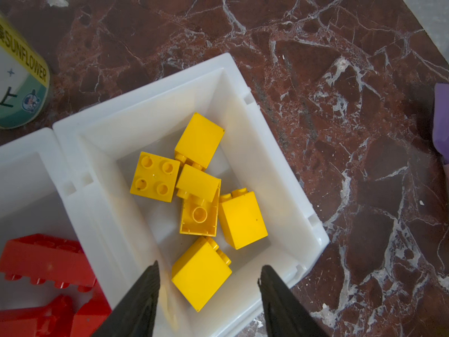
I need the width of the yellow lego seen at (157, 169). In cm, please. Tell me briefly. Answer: Around 3.1 centimeters, I'd say.
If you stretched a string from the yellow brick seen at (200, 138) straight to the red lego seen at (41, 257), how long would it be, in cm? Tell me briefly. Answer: roughly 14.2 centimeters
